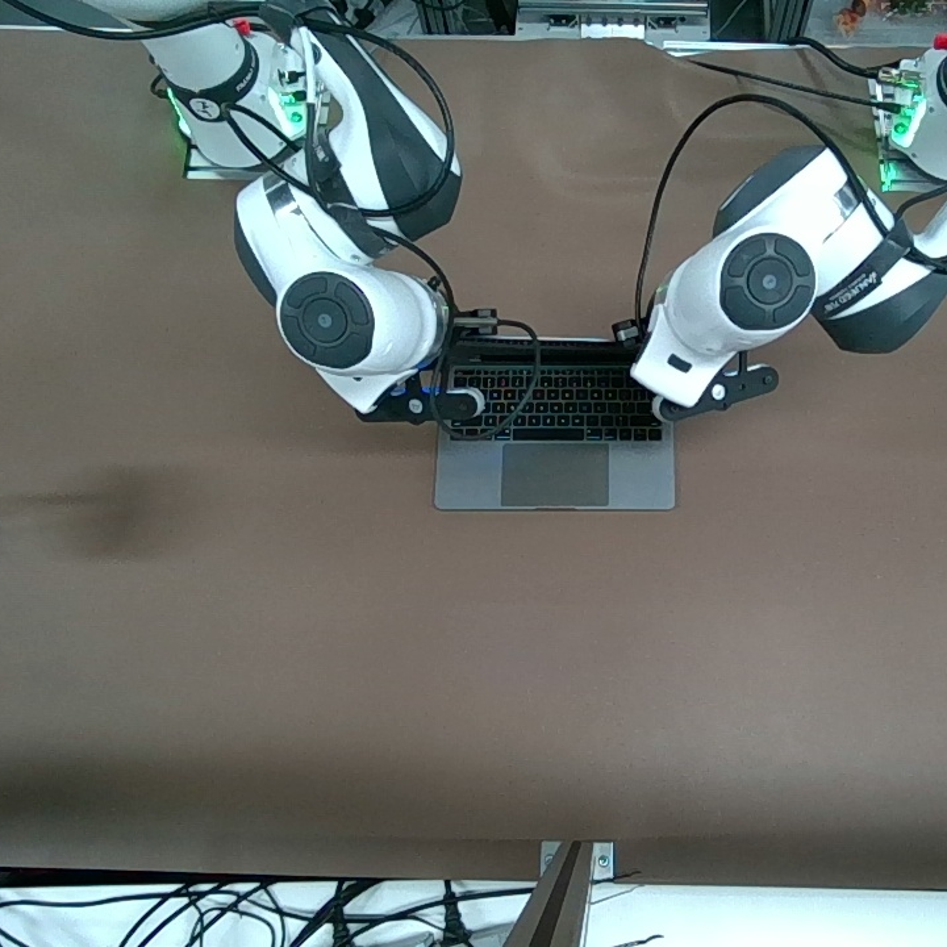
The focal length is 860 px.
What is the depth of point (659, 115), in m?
1.262
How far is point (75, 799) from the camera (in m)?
0.981
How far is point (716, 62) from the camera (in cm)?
130.4
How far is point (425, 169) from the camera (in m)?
0.625
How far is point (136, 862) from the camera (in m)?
0.959
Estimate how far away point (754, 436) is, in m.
1.126
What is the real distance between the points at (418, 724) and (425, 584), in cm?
16.5
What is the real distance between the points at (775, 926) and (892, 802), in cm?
19.0
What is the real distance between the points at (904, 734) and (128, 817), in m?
0.896
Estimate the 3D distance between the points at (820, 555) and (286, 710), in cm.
67.3
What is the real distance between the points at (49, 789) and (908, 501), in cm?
108.2
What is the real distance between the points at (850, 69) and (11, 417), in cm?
129.6
